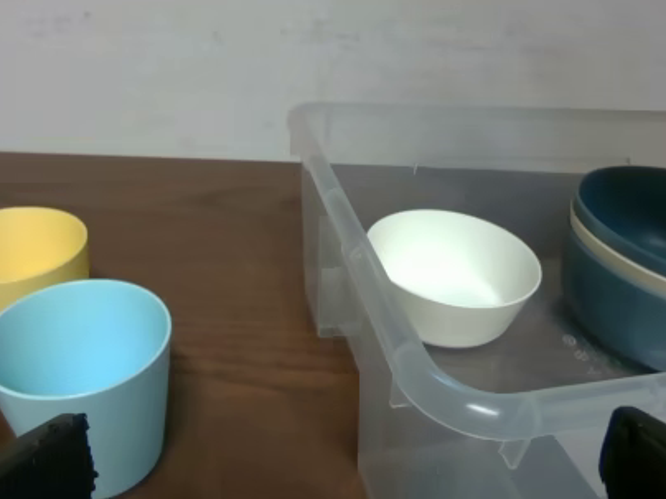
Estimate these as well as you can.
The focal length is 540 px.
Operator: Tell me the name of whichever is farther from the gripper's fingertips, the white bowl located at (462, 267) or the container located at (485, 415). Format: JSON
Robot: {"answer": "white bowl"}
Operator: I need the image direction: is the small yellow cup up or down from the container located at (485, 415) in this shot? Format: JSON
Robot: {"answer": "up"}
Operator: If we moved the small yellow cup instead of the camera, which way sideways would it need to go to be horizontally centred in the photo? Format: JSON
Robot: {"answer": "right"}
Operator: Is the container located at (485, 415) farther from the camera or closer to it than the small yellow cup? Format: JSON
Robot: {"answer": "closer"}
